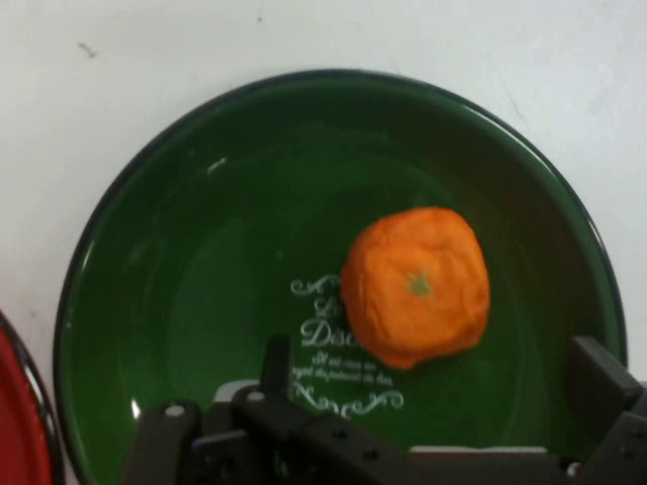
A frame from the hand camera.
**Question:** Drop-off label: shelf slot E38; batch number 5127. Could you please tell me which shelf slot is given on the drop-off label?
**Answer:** The shelf slot given is E38.

**Question:** Please estimate how far the mandarin seen at [418, 287] lies from the green plate seen at [202, 272].
**Answer:** Close to 9.8 cm.

**Question:** Check which of the green plate seen at [202, 272] and the mandarin seen at [418, 287] is farther from the camera.
**Answer:** It's the green plate.

**Question:** What's the range from the camera to the spot at pixel [334, 266]?
**Answer:** I'd estimate 27.2 cm.

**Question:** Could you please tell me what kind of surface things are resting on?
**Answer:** They are resting on a plain white surface with a few small marks.

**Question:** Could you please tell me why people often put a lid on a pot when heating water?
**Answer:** A lid keeps heat and steam in, so the water boils faster.

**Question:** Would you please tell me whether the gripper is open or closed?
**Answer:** The gripper is open, with its fingers spread apart.

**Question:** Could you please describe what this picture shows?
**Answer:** A robot gripper is above a green dish with white lettering that holds an orange, mandarin-like object, with the edge of a red dish at the left.

